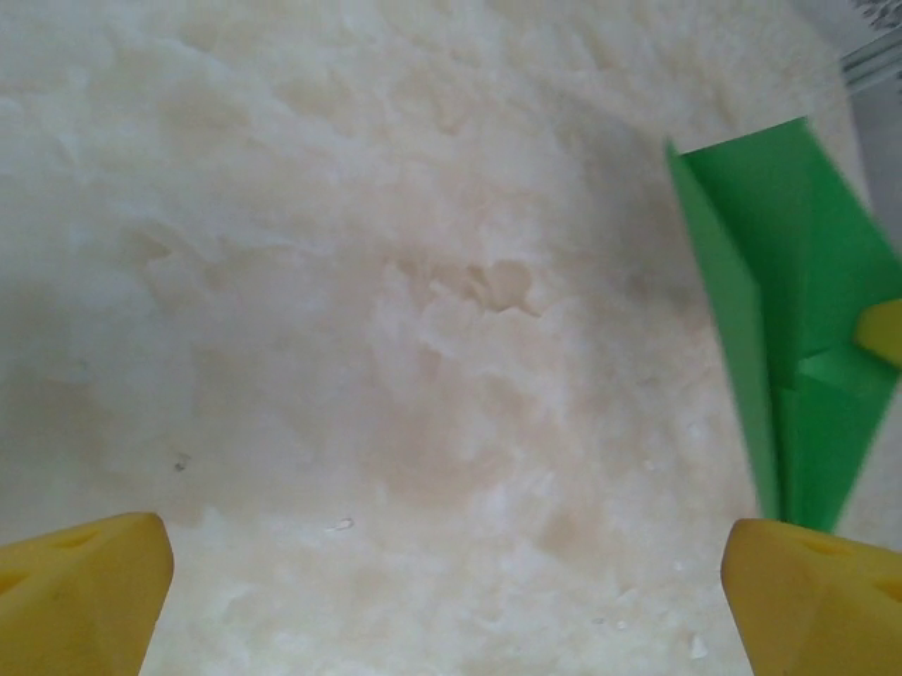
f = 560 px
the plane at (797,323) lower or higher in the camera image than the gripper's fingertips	higher
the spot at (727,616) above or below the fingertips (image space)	below
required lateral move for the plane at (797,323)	right
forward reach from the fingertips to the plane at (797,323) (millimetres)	125
